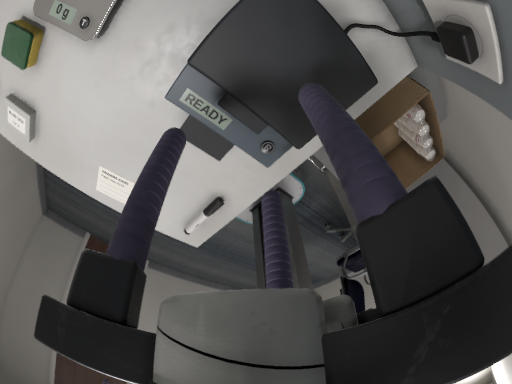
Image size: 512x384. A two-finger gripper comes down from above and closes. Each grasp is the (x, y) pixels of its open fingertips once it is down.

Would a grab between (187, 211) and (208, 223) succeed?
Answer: Yes

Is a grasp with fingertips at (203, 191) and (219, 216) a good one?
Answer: Yes

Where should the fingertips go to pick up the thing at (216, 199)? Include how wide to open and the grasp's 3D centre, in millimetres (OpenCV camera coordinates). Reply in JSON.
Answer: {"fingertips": [[194, 210], [208, 218]], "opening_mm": 36, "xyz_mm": [-112, 47, 408]}

